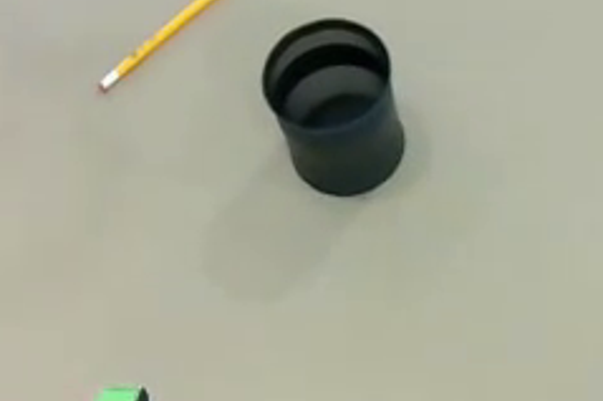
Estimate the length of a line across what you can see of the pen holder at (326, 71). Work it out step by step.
Real size ≈ 12.0 cm
Edge pixels: (317, 21), (348, 195)
Size in the image = √((348 − 317)² + (195 − 21)²) = 177 px
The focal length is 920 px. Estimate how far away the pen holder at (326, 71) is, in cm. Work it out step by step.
Distance from the camera = focal length × real size / size in the image = 920 × 12.0 / 177 = 62.4 cm
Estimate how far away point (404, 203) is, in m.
0.630
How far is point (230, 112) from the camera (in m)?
0.678
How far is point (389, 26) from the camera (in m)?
0.699
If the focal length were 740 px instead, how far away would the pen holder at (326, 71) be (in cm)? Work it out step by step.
Distance from the camera = focal length × real size / size in the image = 740 × 12.0 / 177 = 50.2 cm
